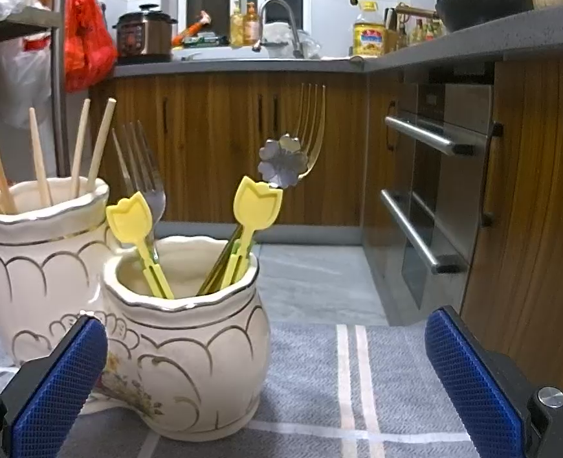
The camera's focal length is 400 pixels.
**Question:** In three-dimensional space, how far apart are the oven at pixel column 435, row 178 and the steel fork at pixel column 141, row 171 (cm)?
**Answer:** 68.3

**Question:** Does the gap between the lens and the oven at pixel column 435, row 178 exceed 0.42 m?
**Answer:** yes

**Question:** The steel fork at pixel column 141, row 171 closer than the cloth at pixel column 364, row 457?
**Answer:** no

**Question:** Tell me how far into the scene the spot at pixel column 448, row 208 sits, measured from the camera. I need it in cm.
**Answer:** 70.4

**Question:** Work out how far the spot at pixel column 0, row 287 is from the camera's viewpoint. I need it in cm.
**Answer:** 16.9

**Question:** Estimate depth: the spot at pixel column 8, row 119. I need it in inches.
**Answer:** 37.8

